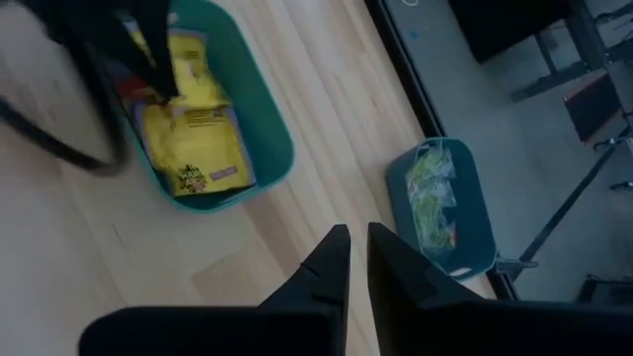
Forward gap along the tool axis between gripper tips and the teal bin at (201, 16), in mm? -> About 188 mm.
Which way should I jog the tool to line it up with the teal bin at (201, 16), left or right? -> I'd say left.
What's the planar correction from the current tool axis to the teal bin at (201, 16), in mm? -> It's 105 mm left and 88 mm up.
